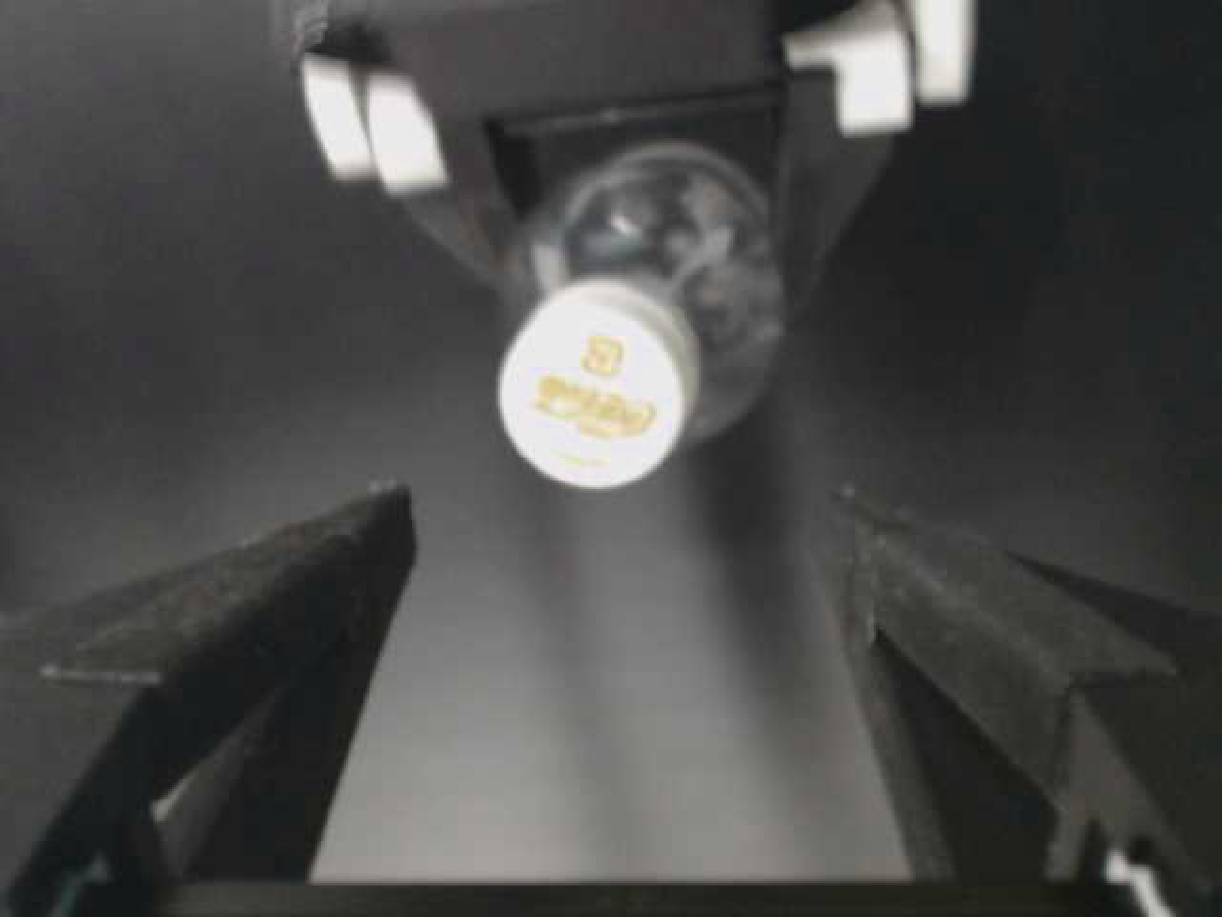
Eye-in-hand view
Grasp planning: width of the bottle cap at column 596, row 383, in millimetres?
33 mm

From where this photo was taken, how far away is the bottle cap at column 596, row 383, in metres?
0.208 m

